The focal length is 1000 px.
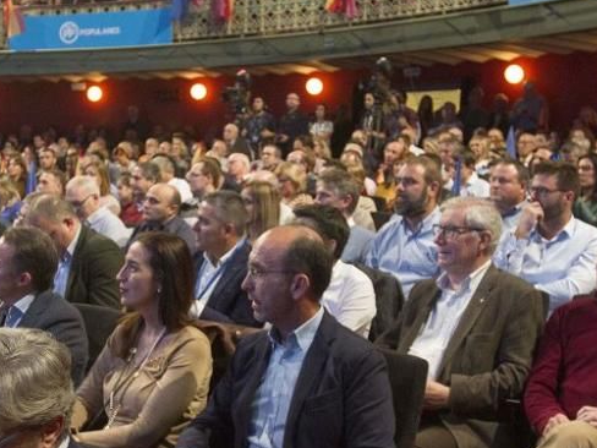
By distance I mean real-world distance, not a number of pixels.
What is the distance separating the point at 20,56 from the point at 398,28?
265 inches

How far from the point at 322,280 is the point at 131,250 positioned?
0.66 metres

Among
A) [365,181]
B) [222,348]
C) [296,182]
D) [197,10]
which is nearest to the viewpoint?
[222,348]

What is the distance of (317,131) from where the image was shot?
11824mm

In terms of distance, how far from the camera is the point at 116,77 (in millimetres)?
16828

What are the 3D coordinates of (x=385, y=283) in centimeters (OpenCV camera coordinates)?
(34, 23, 390)

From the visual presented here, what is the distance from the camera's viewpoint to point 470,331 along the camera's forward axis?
316 centimetres

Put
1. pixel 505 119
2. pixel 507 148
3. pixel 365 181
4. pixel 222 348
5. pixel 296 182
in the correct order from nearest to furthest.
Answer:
1. pixel 222 348
2. pixel 296 182
3. pixel 365 181
4. pixel 507 148
5. pixel 505 119

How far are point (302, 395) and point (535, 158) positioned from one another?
522 centimetres

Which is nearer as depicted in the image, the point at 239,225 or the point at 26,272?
the point at 26,272

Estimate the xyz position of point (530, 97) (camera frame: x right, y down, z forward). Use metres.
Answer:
(2.65, -1.44, 11.58)

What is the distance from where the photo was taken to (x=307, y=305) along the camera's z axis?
258 centimetres

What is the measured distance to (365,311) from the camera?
349 cm

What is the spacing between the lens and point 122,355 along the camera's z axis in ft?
9.88

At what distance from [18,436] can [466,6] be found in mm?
10789

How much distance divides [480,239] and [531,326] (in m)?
0.33

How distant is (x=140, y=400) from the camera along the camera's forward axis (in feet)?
9.28

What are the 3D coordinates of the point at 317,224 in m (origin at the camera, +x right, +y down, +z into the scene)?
(0.07, 0.00, 3.85)

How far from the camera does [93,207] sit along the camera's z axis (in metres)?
5.94

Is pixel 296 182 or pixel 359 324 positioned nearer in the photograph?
pixel 359 324

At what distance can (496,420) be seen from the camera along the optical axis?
311cm

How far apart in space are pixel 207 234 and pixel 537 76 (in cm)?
947

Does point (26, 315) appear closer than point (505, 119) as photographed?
Yes
